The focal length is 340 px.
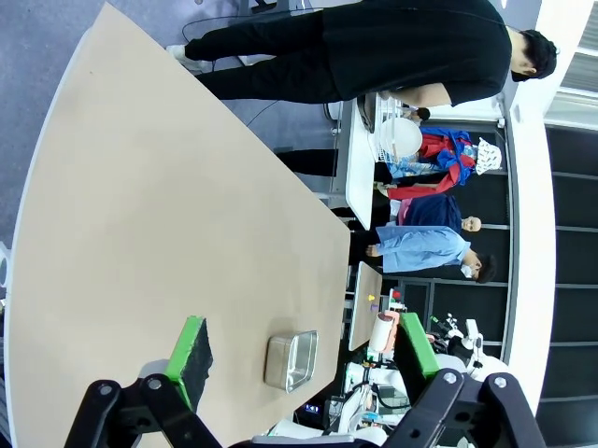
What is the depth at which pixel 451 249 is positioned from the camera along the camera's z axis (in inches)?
80.64

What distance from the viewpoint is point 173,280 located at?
0.406 metres

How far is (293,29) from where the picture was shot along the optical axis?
1.139m

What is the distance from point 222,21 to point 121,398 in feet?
6.907

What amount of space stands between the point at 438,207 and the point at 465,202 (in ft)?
5.543

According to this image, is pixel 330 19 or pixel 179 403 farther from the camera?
pixel 330 19

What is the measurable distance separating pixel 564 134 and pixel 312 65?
14.305ft

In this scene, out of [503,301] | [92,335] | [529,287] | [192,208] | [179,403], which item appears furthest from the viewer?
[503,301]

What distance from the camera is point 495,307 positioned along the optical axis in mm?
3875

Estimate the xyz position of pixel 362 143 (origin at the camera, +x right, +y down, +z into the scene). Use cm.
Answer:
(29.9, -40.2, 153.6)

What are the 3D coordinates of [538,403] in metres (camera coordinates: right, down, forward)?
(3.142, 2.283, 3.205)

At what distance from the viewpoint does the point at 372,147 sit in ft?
5.707

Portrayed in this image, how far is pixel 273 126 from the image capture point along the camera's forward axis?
2.468 metres

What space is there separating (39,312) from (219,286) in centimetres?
29.4

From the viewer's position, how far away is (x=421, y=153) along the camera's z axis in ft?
6.624

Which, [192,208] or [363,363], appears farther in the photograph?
[363,363]

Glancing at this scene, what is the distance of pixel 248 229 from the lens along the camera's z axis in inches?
22.97

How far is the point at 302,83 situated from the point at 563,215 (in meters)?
4.131

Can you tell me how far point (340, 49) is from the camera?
1032 mm

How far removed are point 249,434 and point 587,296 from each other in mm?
4599

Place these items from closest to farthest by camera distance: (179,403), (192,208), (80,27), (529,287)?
1. (179,403)
2. (192,208)
3. (80,27)
4. (529,287)

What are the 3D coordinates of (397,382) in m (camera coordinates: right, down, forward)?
(0.663, 1.022, 2.044)
